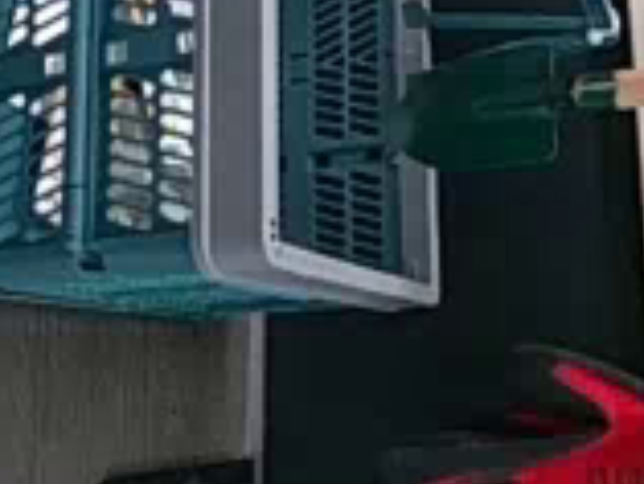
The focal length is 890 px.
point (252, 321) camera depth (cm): 63
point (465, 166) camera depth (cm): 47
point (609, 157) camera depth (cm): 51
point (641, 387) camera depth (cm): 40
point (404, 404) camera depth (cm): 56
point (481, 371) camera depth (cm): 54
